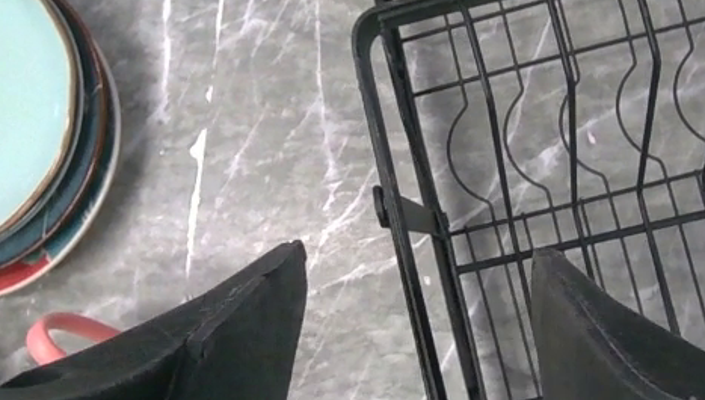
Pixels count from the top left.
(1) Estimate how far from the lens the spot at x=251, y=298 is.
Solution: 11.2 cm
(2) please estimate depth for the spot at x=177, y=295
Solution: 46.0 cm
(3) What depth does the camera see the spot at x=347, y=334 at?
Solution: 43.2 cm
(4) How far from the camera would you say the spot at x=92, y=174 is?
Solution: 44.3 cm
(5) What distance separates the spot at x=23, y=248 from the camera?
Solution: 44.4 cm
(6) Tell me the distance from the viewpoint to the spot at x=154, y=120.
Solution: 47.0 cm
